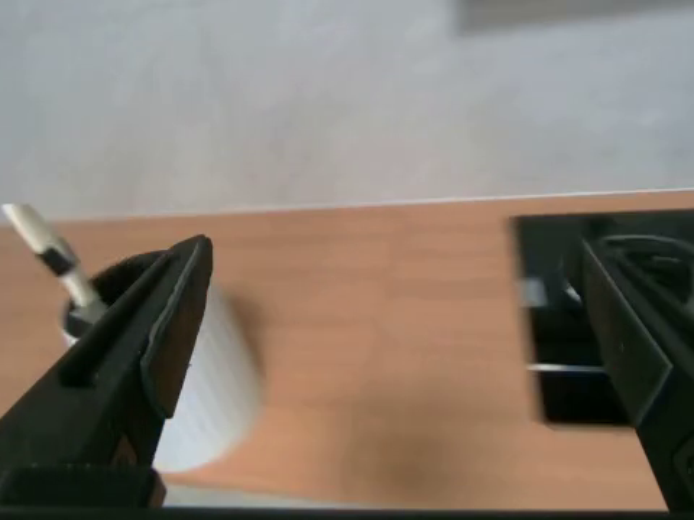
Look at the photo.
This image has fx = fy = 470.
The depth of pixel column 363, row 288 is 0.733 metres.
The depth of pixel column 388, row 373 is 0.590 metres.
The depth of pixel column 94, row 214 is 1.131 metres.
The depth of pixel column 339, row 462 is 0.507 metres.
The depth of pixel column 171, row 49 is 0.836 metres.
